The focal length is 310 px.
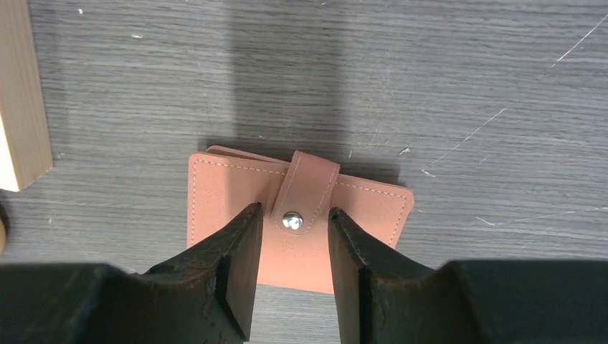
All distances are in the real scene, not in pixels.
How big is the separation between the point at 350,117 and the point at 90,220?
15.5 cm

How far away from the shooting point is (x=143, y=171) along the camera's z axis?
15.7 centimetres

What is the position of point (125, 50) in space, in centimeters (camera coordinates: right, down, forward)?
(-7.2, -5.2, 12.7)

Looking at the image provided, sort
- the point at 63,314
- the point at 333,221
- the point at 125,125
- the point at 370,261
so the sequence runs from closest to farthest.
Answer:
the point at 63,314
the point at 370,261
the point at 333,221
the point at 125,125

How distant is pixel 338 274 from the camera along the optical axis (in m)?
0.106

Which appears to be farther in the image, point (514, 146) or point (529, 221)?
point (529, 221)

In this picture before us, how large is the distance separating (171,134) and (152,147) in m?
0.013

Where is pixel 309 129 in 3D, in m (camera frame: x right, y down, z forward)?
(0.004, -0.021, 0.143)

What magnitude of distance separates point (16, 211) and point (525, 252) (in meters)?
0.291

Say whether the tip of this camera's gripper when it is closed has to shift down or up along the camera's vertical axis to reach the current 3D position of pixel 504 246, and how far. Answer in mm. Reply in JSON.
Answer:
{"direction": "down", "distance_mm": 22}

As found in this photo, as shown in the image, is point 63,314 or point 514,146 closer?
point 63,314

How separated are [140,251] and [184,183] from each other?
62 millimetres

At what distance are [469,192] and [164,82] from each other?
0.510 ft

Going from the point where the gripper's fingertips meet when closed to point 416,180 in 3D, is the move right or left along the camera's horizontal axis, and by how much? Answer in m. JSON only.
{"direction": "right", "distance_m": 0.061}

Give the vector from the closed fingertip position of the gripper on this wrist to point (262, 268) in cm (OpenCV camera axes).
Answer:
(-1.7, 3.1, 1.5)

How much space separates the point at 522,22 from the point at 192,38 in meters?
0.129

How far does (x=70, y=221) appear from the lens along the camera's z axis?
0.574ft

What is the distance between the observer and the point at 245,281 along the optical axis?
0.329 feet

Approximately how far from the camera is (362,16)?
4.67 inches

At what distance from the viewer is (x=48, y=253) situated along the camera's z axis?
0.188 m

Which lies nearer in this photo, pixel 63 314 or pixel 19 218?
pixel 63 314

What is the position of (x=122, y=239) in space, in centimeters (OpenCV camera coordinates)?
(-10.4, 3.7, 18.1)

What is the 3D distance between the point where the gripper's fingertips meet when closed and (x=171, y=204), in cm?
6.9

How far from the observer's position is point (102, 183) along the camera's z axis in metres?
0.161

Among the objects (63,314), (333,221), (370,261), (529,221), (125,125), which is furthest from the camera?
(529,221)

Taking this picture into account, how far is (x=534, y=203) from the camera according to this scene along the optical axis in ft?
0.528

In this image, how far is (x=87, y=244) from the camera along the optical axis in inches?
7.23
